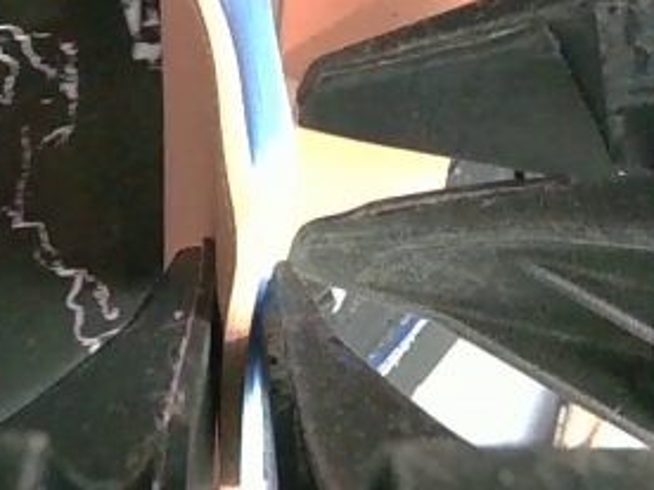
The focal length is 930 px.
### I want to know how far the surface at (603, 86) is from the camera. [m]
About 0.169 metres

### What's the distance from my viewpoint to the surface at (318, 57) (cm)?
About 17.3 centimetres

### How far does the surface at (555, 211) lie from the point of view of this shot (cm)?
About 13.6 centimetres

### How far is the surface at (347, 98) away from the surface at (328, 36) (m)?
About 0.022 metres

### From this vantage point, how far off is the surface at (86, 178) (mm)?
About 183 millimetres

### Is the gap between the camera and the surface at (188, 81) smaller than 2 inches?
No

